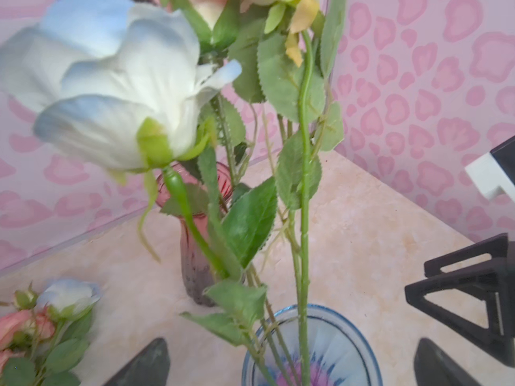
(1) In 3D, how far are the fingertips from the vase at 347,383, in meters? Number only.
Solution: 0.15
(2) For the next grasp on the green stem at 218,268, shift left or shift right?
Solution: left
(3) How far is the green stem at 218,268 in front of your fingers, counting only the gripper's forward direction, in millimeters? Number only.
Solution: 49
